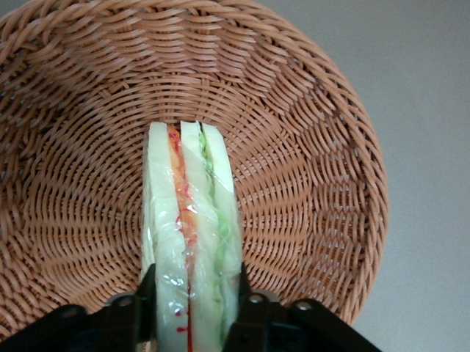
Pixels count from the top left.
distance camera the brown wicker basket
0.188 metres
